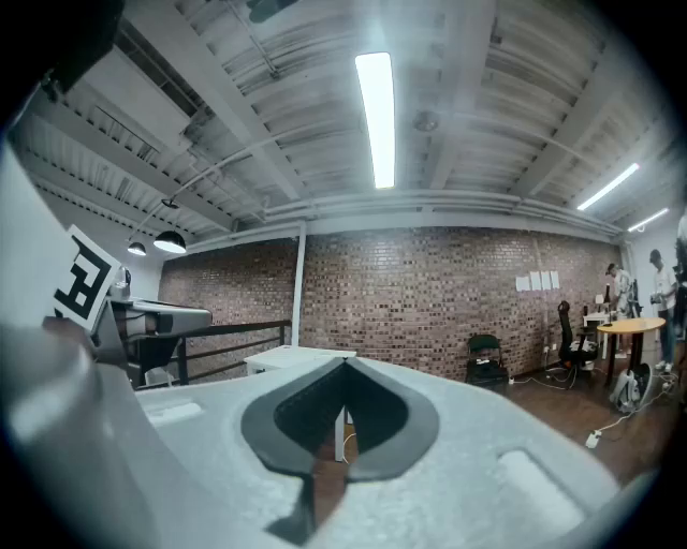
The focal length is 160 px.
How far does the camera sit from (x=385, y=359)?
1.998 m

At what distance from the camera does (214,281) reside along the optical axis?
2842mm

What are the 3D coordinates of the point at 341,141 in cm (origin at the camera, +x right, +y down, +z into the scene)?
(-5.5, -153.9, 154.7)

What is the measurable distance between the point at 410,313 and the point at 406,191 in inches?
62.44

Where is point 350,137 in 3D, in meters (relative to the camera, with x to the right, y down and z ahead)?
(0.042, -1.550, 1.506)

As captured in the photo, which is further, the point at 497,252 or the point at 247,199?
the point at 247,199

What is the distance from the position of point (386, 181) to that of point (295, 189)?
1236 mm

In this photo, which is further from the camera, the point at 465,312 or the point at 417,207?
the point at 417,207

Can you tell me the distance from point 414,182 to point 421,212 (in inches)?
18.56

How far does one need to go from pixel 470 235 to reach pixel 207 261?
511.4 centimetres

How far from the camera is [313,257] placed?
8.214ft

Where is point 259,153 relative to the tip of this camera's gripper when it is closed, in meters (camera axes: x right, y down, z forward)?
(-0.904, -1.323, 1.235)

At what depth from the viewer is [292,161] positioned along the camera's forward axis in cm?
179.6

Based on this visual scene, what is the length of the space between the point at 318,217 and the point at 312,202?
0.574 meters

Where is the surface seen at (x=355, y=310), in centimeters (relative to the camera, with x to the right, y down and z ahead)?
(12.6, 48.4, 221.5)

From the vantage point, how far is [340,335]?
2.182 m

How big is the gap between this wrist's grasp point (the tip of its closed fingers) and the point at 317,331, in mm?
2317

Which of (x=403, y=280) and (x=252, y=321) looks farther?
(x=252, y=321)

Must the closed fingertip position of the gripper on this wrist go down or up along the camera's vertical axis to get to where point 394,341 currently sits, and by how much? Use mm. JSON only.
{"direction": "down", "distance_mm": 826}

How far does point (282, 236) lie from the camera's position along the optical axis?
2.691 meters

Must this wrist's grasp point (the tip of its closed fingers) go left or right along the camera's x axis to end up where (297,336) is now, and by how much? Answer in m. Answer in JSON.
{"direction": "left", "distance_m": 0.681}

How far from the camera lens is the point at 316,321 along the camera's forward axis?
2289 millimetres

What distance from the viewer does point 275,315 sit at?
242.3 cm

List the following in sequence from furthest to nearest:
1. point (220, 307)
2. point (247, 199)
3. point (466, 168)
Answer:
point (220, 307) → point (247, 199) → point (466, 168)

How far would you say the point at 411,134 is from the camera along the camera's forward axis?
1400 mm

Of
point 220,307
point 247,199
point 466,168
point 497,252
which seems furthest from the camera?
point 220,307

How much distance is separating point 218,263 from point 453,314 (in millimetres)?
4334
